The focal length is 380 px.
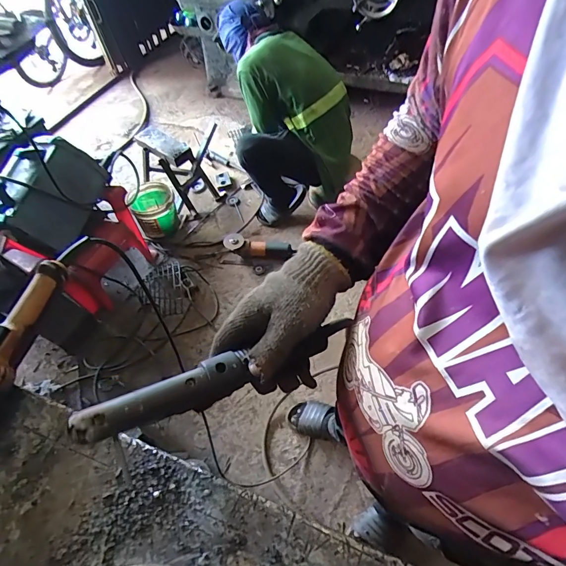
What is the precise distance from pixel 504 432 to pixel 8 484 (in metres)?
0.432

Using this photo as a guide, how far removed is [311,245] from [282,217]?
53.11 inches

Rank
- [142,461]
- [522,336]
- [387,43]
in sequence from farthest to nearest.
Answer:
[387,43], [142,461], [522,336]

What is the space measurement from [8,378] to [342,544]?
362 mm

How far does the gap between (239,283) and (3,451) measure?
1.185m

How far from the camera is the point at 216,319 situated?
4.811 ft

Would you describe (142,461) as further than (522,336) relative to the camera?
Yes

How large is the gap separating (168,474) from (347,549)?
169mm

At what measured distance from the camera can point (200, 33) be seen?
1.957 m

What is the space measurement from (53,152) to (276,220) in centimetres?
86.0

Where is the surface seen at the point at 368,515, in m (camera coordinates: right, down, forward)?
(0.234, 0.635, 1.044)

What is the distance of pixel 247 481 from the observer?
1139 mm

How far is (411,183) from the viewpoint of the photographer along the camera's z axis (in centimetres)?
36.9

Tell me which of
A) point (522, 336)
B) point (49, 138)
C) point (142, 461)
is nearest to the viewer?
point (522, 336)

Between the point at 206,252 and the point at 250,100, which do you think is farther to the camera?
the point at 206,252

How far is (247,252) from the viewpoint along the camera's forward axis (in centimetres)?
157.9

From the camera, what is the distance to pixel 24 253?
1286 millimetres

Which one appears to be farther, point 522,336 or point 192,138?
point 192,138

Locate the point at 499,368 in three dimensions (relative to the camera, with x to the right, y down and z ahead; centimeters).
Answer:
(12.5, 4.9, 22.0)

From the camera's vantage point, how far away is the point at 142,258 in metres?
1.616

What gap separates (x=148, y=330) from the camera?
1.468 metres

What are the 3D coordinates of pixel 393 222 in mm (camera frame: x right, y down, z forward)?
(105, -58, 365)

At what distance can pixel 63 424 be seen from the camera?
392 mm
